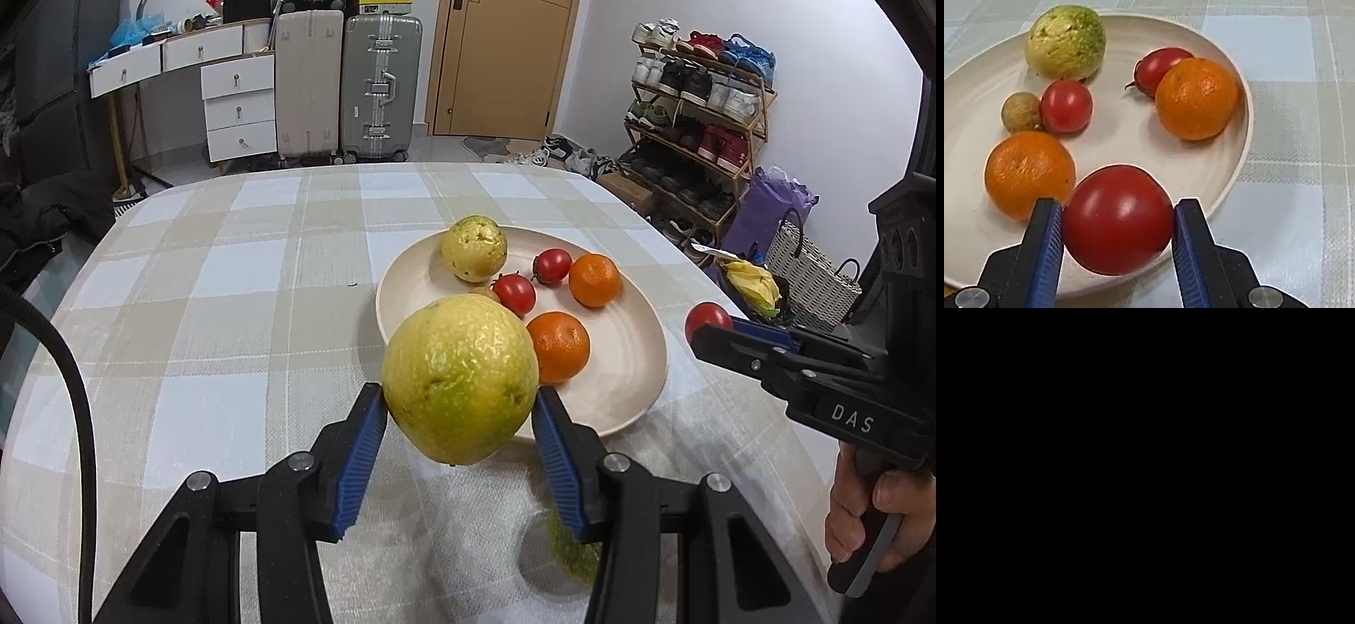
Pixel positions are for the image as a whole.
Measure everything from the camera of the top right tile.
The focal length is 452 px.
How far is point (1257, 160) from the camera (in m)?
0.21
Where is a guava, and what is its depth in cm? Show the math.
Pixel: (1064, 40)
Endpoints: (1025, 43), (1105, 43)
Apparent size = 1105 − 1025 = 80 px
True size ≈ 4.8 cm
Depth = focal length × true size ÷ apparent size = 452 × 4.8 ÷ 80 = 27.1 cm
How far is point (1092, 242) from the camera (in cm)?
11.1
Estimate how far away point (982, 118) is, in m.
0.28
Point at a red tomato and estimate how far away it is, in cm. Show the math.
Pixel: (1118, 217)
Endpoints: (1073, 257), (1160, 185)
Apparent size = √((1160 − 1073)² + (257 − 185)²) = 113 px
True size ≈ 3.0 cm
Depth = focal length × true size ÷ apparent size = 452 × 3.0 ÷ 113 = 12.0 cm
